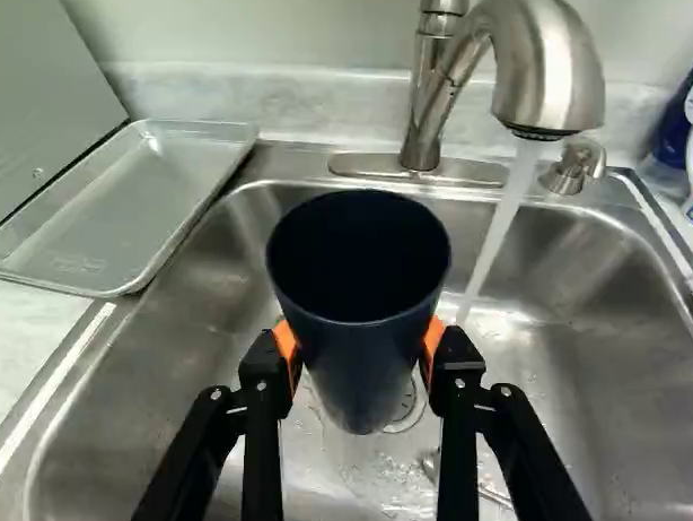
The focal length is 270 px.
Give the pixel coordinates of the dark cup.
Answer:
[359, 359]

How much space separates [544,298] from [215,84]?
0.615 meters

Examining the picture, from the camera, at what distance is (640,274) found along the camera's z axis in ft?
0.920

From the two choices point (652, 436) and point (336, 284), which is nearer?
point (336, 284)

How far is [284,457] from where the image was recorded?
363 millimetres

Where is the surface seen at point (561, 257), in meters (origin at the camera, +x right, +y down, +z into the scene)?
(0.297, -0.005, 0.356)

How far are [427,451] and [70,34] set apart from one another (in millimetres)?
739

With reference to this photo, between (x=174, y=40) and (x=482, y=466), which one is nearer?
(x=482, y=466)

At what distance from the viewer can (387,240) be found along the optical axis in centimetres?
16.2

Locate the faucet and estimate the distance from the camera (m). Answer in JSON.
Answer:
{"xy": [551, 76], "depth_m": 0.120}

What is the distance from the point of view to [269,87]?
42.3 centimetres

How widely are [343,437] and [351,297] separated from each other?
0.286 meters

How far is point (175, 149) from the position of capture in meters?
0.453

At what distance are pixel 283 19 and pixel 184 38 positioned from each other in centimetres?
16.4

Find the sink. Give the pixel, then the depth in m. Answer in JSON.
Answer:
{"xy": [155, 375], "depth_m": 0.291}

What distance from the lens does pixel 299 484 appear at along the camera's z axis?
34.2cm

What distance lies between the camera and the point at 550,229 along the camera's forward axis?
1.143 feet

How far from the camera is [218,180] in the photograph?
1.212 feet

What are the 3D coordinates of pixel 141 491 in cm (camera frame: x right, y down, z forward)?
(-21.2, 23.9, 27.4)

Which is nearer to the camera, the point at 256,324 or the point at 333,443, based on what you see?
the point at 333,443

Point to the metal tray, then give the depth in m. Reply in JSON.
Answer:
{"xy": [122, 216], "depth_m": 0.357}
